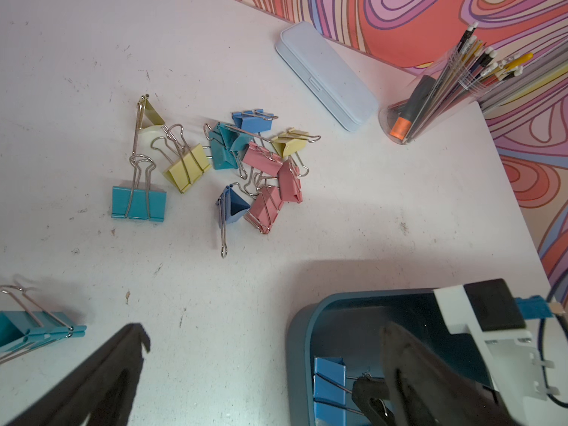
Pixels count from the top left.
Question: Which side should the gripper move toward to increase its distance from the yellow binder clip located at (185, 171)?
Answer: Right

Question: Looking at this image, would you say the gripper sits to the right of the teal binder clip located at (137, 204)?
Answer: Yes

